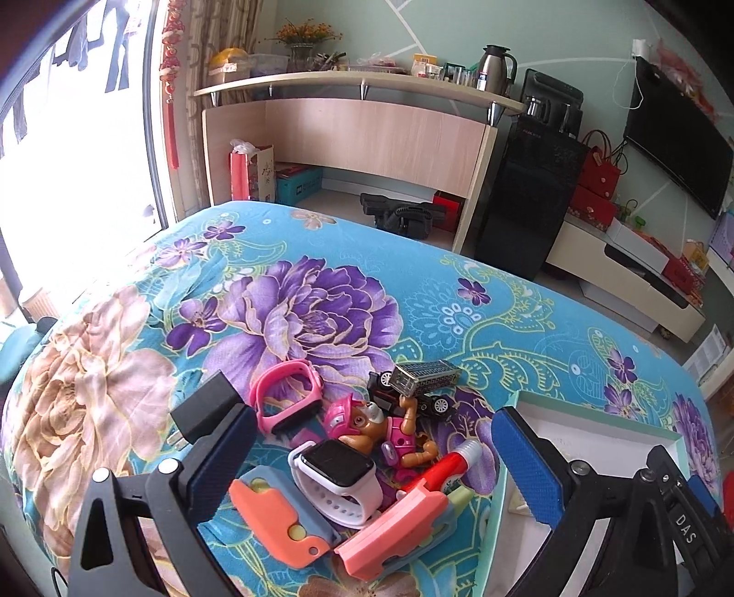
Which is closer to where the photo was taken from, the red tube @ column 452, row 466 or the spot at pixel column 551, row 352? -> The red tube @ column 452, row 466
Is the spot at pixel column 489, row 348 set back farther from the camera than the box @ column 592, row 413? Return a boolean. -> True
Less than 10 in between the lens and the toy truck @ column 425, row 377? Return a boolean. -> True
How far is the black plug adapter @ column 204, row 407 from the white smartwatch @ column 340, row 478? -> 3.9 in
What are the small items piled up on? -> A blue floral cloth
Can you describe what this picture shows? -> Black gripper arms reach over a pile of small items, including watches, toys and a plug adapter, next to a shallow tray in a home room.
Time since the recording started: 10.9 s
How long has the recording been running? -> It has been running for 10.9 s.
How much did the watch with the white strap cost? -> I can't tell its price from the photo.
